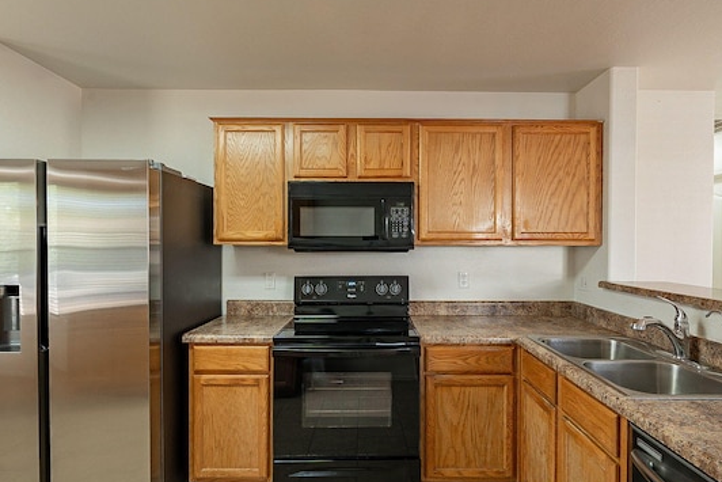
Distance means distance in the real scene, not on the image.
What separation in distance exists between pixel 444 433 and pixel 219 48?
2.44m

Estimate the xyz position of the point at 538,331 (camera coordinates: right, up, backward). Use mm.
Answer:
(1021, -524, -2464)

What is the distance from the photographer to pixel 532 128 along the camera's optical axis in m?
2.69

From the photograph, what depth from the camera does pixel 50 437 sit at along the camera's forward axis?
7.17 feet

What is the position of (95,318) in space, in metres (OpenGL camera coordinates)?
(-1.28, -0.38, -2.17)

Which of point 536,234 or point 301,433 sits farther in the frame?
point 536,234

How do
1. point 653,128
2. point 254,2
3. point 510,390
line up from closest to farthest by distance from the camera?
point 254,2 → point 510,390 → point 653,128

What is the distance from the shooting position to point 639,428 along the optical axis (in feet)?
4.26

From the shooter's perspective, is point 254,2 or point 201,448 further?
point 201,448

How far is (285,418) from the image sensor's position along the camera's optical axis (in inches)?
90.4

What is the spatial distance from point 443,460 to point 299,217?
160 centimetres

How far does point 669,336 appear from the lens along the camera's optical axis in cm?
181

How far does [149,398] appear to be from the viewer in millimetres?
2181

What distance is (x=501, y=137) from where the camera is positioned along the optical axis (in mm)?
2704

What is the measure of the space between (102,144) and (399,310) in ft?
7.72

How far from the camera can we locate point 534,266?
10.0 ft

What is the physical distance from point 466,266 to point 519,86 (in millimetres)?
1277

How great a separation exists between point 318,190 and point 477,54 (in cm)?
119

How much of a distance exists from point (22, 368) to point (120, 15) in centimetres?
175

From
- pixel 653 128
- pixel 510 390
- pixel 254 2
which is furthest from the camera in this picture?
pixel 653 128

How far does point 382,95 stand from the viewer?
10.0 ft

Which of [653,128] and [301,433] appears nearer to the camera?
[301,433]

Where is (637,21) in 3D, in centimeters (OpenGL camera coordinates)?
(132, 104, -204)
